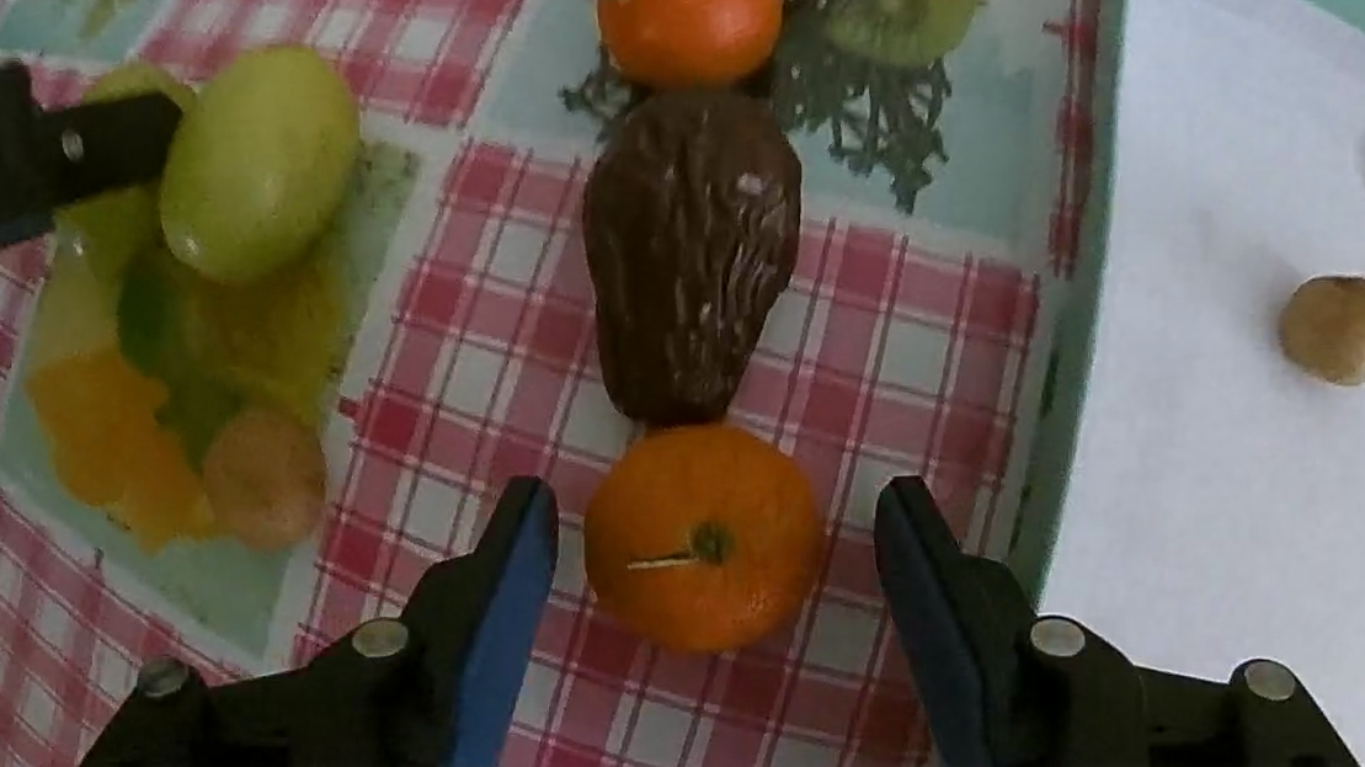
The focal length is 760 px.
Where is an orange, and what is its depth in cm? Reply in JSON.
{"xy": [702, 530], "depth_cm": 10.4}
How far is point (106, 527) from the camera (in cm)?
13.1
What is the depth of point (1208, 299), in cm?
13.2
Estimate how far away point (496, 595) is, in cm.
8.7
